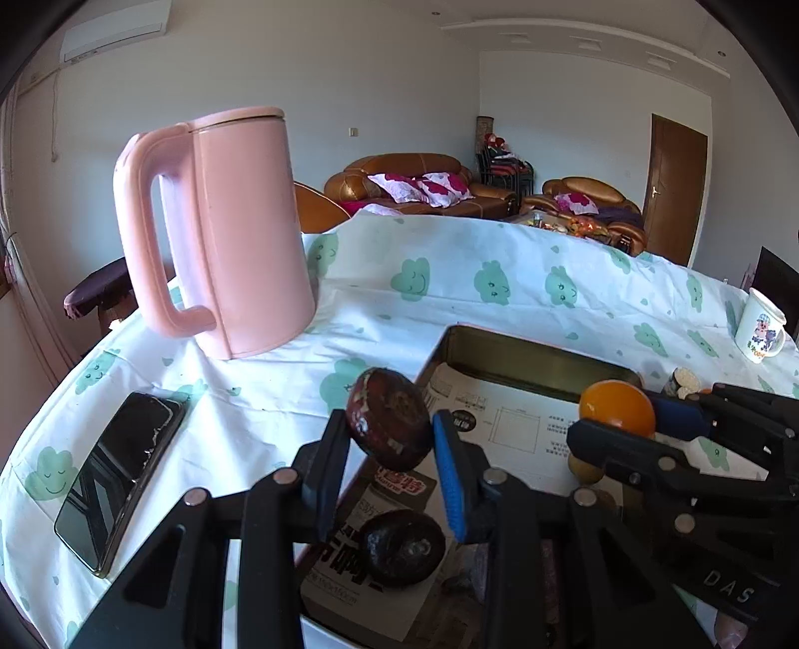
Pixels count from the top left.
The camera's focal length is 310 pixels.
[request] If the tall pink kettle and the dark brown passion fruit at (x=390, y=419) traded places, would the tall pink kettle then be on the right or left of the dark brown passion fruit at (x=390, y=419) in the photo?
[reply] right
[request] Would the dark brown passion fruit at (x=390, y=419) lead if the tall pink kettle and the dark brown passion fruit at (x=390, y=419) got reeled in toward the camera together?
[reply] yes
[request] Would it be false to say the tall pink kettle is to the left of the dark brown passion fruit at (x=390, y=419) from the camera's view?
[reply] no
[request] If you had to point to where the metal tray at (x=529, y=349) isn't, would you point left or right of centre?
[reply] left
